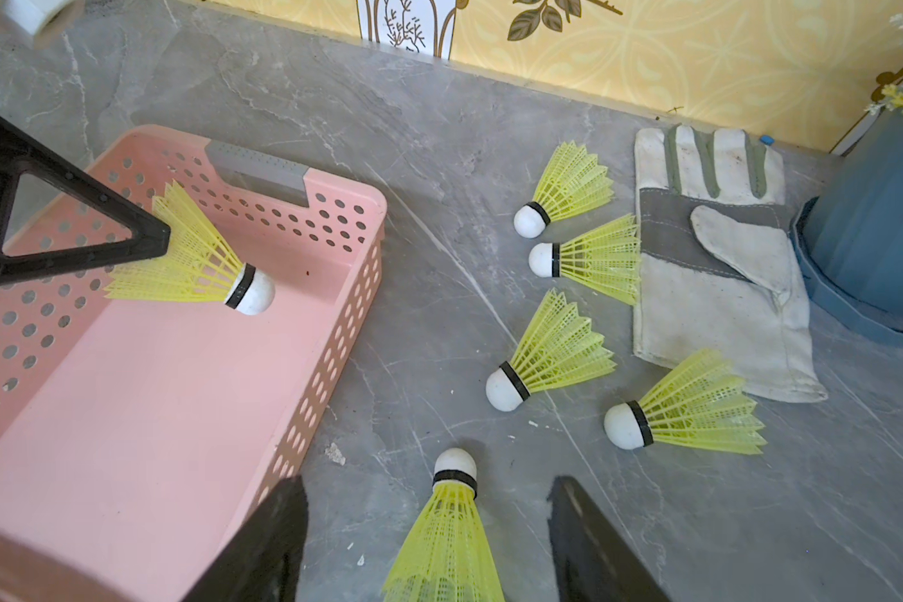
### If a pointer landed on the neon yellow-green plastic shuttlecock near 201,265 when it was meant for the white-and-grey leather work glove near 724,278, which direction would correct it, right or left?
right

### Looking from the camera, where would a wedge on the white-and-grey leather work glove near 724,278 stop it from drifting sideways into the neon yellow-green plastic shuttlecock near 201,265, right or left?
left

